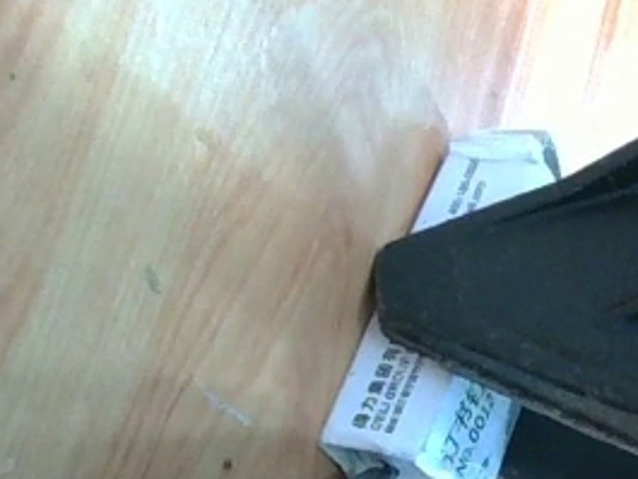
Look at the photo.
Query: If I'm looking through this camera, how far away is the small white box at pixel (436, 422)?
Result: 13.9 cm.
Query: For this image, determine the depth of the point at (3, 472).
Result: 8.9 cm.
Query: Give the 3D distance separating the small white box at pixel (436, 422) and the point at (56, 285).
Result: 6.2 cm.
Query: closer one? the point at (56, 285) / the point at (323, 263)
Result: The point at (56, 285).
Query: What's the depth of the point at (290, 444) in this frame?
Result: 13.2 cm.
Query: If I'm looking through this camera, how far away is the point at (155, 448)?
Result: 10.7 cm.
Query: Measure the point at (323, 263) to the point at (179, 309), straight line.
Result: 3.0 cm.
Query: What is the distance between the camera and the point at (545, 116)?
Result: 21.5 cm.
